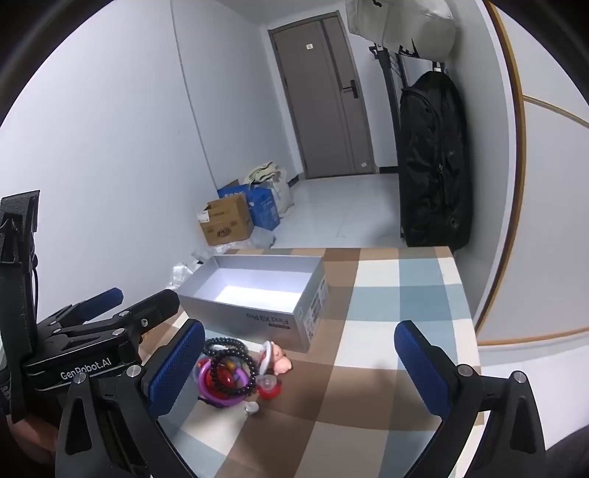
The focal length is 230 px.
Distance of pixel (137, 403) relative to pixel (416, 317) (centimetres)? about 25.9 centimetres
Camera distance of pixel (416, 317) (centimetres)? about 22.8 centimetres
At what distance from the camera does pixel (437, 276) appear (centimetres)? about 27.1 centimetres
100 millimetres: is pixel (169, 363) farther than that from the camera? no
